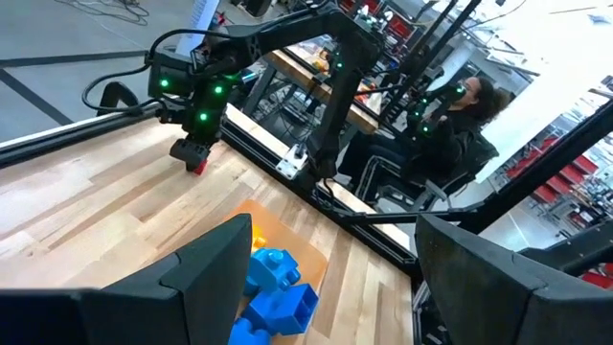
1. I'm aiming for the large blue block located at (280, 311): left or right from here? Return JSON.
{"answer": "left"}
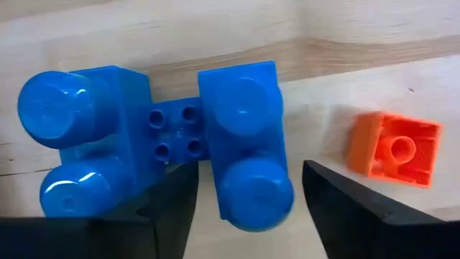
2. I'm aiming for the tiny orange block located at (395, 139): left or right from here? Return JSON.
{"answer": "right"}
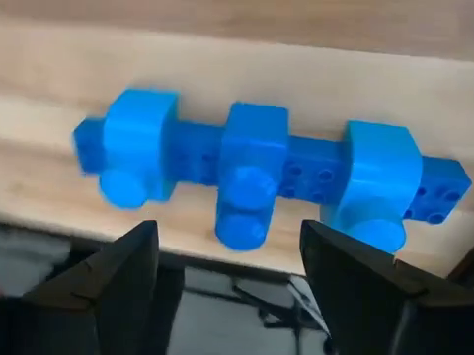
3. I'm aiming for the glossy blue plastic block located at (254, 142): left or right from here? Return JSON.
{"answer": "right"}
